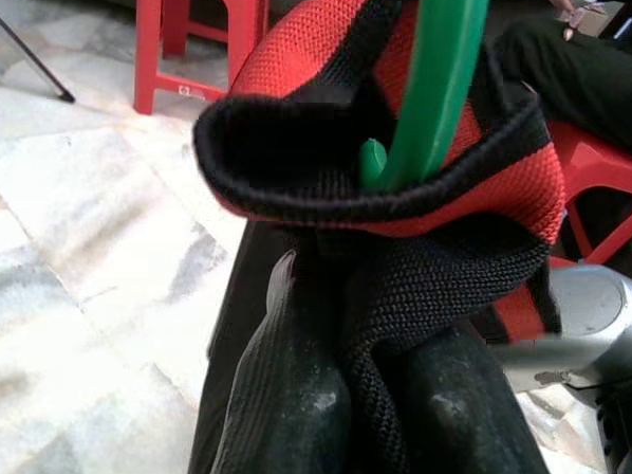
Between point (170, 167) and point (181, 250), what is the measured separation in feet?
0.861

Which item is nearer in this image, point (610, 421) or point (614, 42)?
point (610, 421)

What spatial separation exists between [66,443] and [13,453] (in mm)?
74

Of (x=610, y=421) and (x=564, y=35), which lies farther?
(x=564, y=35)

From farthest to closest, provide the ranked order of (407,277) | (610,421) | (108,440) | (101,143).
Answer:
(101,143) → (108,440) → (610,421) → (407,277)

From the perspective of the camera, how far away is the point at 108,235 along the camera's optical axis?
97.6 centimetres

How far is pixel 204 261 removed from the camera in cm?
100.8

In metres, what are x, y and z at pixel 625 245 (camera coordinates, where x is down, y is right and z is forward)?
(0.023, 0.778, 1.056)

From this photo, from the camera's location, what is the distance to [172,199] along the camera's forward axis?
1.084 metres

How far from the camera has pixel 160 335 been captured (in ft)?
2.881

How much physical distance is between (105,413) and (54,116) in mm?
801

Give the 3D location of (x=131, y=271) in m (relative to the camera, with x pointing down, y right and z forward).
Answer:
(0.076, -0.406, 0.943)

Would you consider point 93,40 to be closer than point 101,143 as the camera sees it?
No

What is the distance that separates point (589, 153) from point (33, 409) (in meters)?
1.175

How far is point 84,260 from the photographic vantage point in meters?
0.926

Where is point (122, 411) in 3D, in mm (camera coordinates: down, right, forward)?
(318, -354, 780)

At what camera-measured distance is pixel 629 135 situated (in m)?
0.850

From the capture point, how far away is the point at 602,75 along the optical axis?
82.0cm

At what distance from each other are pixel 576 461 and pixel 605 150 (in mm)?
678

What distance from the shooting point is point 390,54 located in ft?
0.212

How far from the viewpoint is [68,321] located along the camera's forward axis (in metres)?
0.845

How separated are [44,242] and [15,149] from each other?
0.297m

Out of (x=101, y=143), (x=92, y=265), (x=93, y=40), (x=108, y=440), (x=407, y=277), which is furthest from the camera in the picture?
(x=93, y=40)
